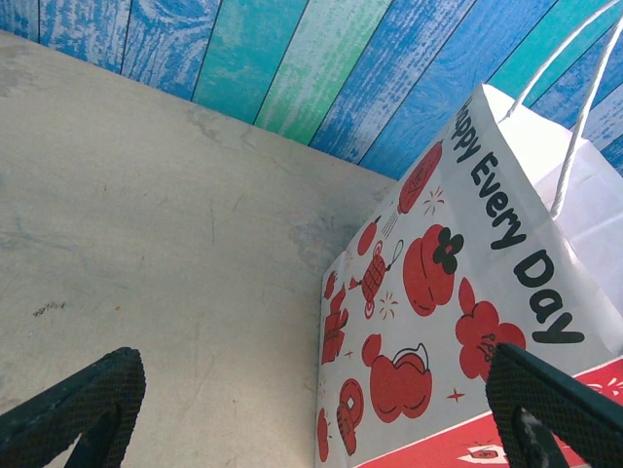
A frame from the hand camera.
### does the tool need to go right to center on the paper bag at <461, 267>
Yes

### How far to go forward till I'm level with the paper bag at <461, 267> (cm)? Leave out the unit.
11.0

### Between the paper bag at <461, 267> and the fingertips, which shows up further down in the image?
The fingertips

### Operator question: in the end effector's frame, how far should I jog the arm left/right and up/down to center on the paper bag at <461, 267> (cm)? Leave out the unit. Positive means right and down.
[8.2, 4.0]

